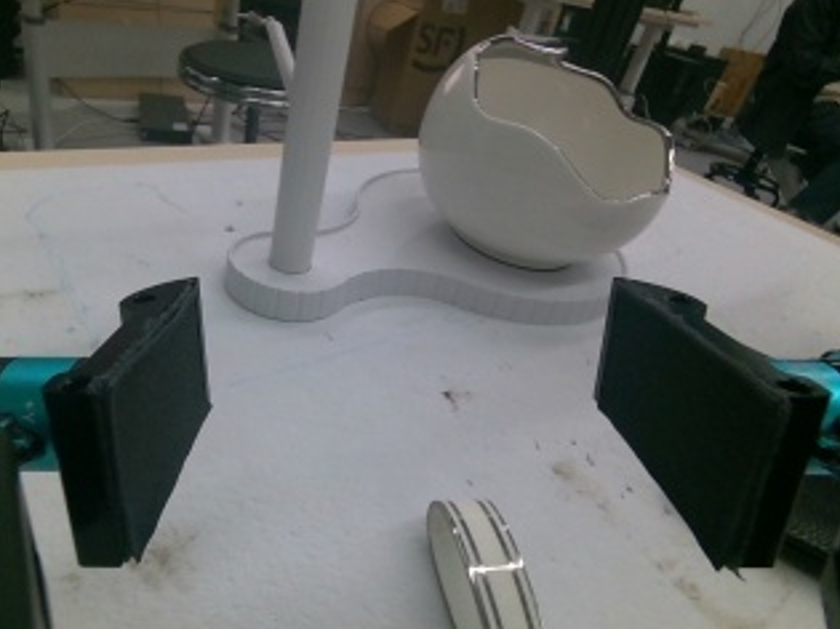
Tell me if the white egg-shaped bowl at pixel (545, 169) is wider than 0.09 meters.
yes
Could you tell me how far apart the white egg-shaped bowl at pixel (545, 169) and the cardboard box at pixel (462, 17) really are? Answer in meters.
approx. 2.46 meters
